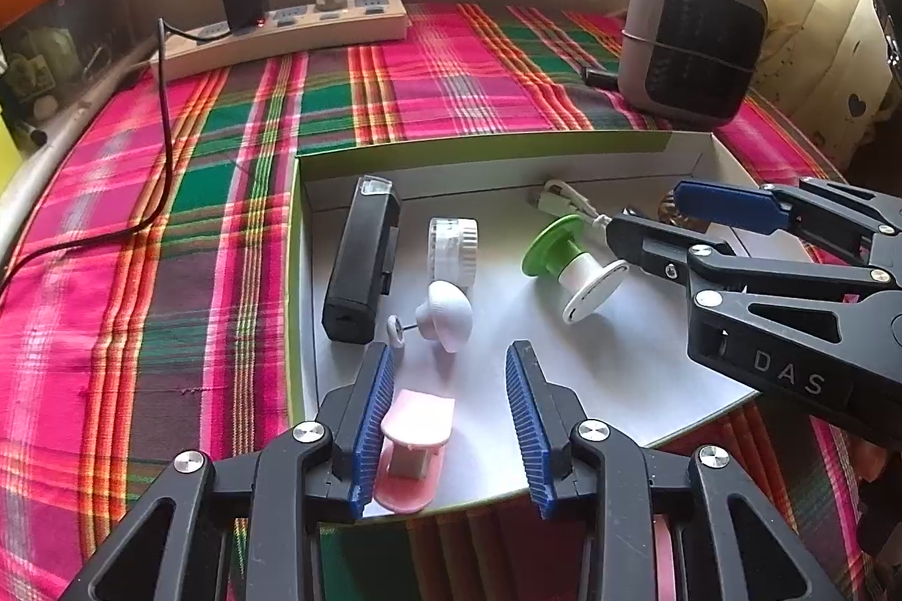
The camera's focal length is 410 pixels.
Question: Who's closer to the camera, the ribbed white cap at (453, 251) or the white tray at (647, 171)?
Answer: The ribbed white cap at (453, 251) and the white tray at (647, 171) differ in depth, and the closer of them is the ribbed white cap.

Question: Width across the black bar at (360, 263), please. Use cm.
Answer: In reality, the black bar at (360, 263) is 2.2 centimeters wide.

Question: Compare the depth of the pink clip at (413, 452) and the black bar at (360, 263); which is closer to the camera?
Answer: Of the pink clip at (413, 452) and the black bar at (360, 263), the lower depth value goes to the pink clip.

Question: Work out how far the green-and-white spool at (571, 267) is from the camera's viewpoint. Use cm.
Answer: From the lens, the green-and-white spool at (571, 267) is about 15.2 centimeters away.

